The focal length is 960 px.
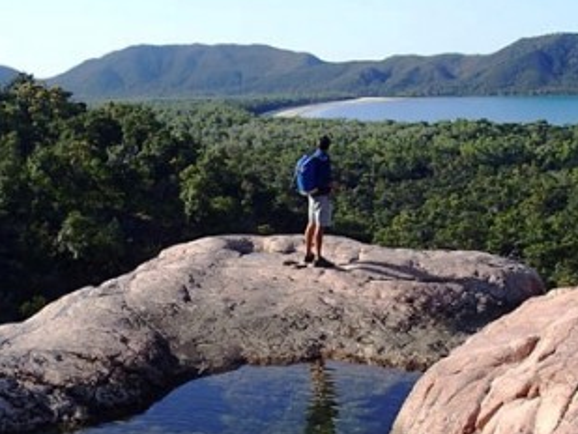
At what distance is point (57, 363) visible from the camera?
1296 cm

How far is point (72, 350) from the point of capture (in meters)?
13.3

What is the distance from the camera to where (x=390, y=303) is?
1533 cm

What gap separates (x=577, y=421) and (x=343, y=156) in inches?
2531

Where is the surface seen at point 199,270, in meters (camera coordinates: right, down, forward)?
(-1.53, 0.91, 16.41)

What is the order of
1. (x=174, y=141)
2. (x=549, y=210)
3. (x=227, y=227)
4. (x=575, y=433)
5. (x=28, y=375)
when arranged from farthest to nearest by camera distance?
(x=549, y=210)
(x=174, y=141)
(x=227, y=227)
(x=28, y=375)
(x=575, y=433)

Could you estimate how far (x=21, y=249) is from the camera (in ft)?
85.5

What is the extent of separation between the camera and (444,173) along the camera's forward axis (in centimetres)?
6599

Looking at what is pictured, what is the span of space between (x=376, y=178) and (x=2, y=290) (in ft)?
140

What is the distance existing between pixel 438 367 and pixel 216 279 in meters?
5.19

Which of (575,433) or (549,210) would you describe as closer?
(575,433)

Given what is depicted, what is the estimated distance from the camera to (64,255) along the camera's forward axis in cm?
2637

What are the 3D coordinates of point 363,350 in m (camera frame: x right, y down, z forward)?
(1.15, 2.05, 14.70)

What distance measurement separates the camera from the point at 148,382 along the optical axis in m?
13.5

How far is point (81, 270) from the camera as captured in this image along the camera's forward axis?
85.7 ft

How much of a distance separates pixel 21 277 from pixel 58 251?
5.01 ft

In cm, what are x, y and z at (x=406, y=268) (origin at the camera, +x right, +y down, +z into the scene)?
(199, 87, 1623)

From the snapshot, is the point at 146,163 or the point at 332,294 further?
the point at 146,163

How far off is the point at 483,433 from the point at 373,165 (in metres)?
58.3

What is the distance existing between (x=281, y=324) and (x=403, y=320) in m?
1.92

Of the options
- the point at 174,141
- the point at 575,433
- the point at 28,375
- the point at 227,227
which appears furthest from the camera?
the point at 174,141

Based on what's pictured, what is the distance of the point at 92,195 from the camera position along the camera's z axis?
2985 cm

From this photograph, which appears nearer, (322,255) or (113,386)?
(113,386)
